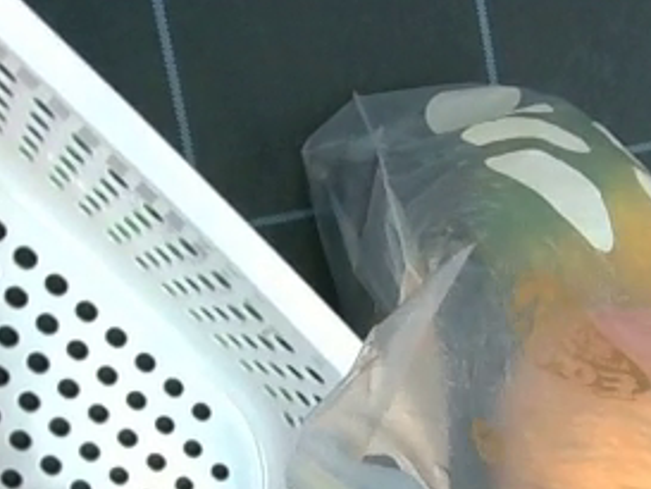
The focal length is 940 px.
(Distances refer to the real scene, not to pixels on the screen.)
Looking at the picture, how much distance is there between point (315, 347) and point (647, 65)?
195 mm

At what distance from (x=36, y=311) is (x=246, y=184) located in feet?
0.25

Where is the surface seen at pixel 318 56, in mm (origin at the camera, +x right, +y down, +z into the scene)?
(-2, -61, 317)

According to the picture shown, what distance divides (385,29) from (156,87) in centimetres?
7.9

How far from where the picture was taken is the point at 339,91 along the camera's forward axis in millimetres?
318

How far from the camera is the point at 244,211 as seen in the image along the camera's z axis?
30.9 centimetres

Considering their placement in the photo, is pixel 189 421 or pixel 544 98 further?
pixel 544 98

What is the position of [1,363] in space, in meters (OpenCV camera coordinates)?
(-0.097, 0.036, 0.284)

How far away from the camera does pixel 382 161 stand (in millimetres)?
298

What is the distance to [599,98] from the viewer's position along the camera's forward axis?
34.3cm

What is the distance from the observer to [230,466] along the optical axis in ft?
0.99

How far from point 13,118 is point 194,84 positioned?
0.222 ft

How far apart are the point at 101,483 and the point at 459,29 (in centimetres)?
19.2

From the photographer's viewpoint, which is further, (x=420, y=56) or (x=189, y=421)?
(x=420, y=56)

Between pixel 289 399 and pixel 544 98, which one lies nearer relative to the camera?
pixel 289 399

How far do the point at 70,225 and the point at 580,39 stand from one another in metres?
0.19

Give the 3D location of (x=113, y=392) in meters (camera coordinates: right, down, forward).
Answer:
(-0.066, 0.046, 0.292)

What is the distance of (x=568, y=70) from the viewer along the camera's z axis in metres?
0.34

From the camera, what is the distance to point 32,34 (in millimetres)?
212

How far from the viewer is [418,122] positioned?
312 millimetres

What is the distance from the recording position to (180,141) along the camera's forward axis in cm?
30.5
